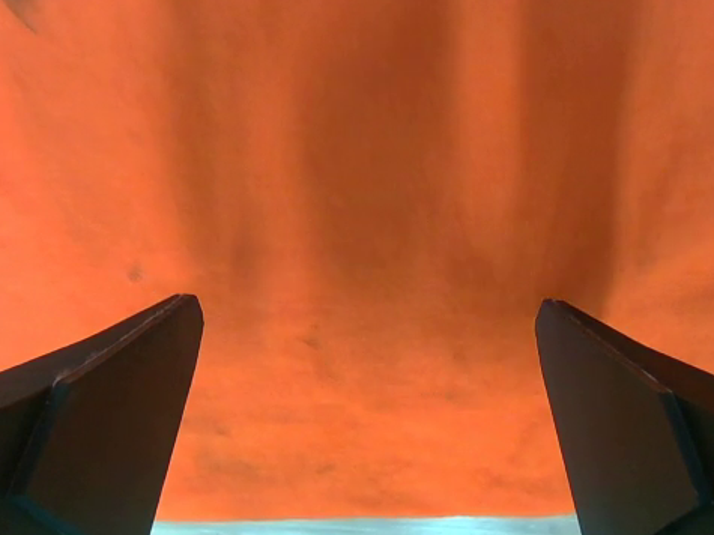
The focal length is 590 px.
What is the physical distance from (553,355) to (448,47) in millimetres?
75

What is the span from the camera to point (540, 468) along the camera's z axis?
0.600 feet

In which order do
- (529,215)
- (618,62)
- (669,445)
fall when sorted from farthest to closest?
(529,215) → (618,62) → (669,445)

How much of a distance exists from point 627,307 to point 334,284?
3.08 inches

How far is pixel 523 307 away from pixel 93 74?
12.7 centimetres

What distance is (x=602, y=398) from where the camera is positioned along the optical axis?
10.8cm

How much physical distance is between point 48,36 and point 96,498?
11.2 centimetres

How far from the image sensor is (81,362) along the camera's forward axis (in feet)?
0.33

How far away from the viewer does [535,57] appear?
12.7cm

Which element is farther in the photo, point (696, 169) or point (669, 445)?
point (696, 169)

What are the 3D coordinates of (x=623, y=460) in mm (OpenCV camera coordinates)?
(45, 33, 99)

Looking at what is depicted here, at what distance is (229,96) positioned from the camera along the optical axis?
14.5 cm

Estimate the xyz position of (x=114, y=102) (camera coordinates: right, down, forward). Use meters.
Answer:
(-0.062, -0.043, 0.151)

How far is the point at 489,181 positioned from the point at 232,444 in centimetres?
12.5

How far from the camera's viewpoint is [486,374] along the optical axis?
0.17 metres

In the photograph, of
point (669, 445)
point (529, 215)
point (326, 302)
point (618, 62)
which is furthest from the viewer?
point (326, 302)

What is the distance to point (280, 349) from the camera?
0.18 m

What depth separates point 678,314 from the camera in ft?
0.49

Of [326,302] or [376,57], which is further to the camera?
[326,302]

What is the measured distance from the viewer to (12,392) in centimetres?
8.5

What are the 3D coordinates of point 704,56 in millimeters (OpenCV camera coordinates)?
(74, -45, 121)

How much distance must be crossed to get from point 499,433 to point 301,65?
0.396ft

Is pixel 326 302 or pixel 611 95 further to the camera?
pixel 326 302
